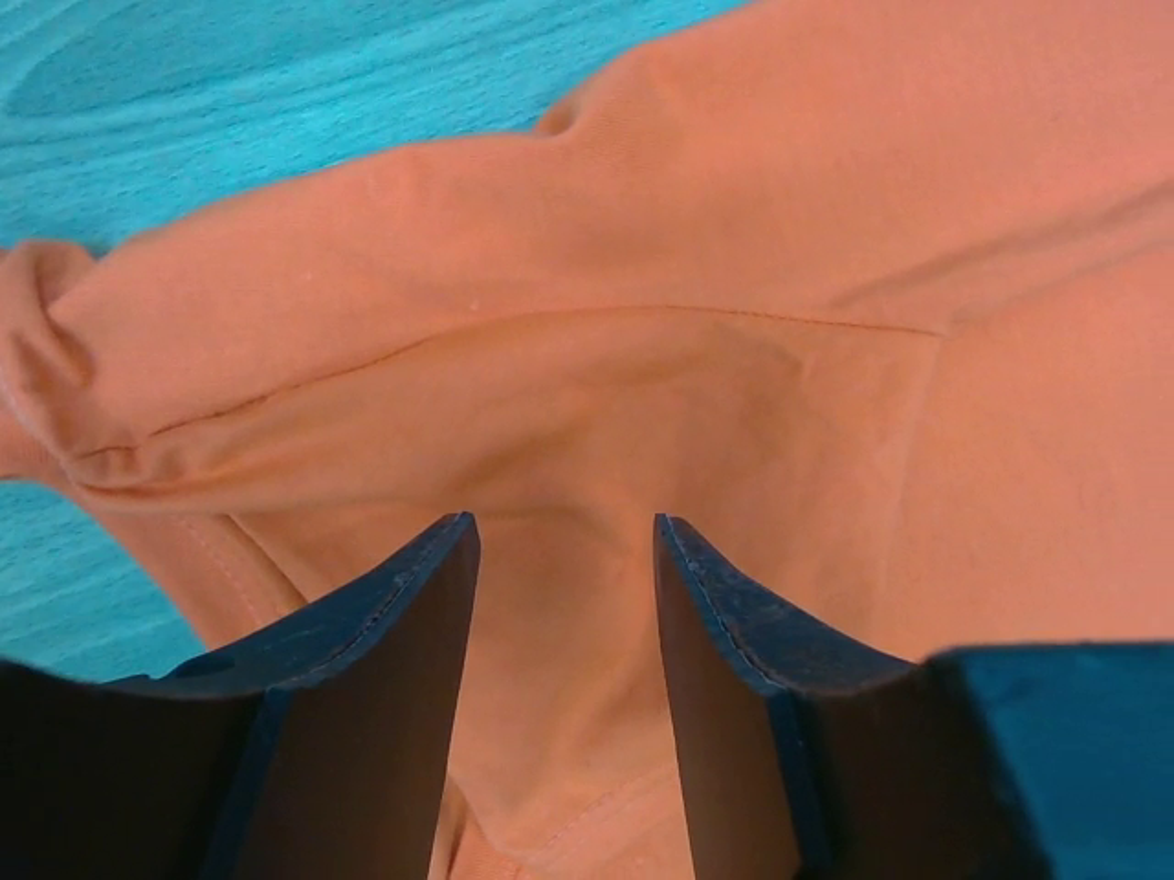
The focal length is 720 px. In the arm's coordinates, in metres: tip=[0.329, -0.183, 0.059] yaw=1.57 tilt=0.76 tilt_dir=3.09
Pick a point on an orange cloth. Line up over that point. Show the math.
Orange cloth: pixel (813, 288)
Where the gripper would land: (563, 496)
Gap right in the picture ≈ 0.065 m
Gap up in the picture ≈ 0.052 m
Picture right, in the arm's axes = (cos(yaw), sin(yaw)) = (cos(1.57), sin(1.57)) = (0.001, 1.000)
Picture up, in the arm's axes = (-sin(yaw), cos(yaw)) = (-1.000, 0.001)
Move = gap right × picture right + gap up × picture up = 0.065 × (0.001, 1.000) + 0.052 × (-1.000, 0.001) = (-0.052, 0.065) m
Target = tip + move = (0.329, -0.183) + (-0.052, 0.065) = (0.277, -0.118) m
Distance to move = √((-0.052)² + 0.065²) = 0.083 m
Lined up to begin with (within 0.02 m)? 0.083 ≥ 0.02, so no
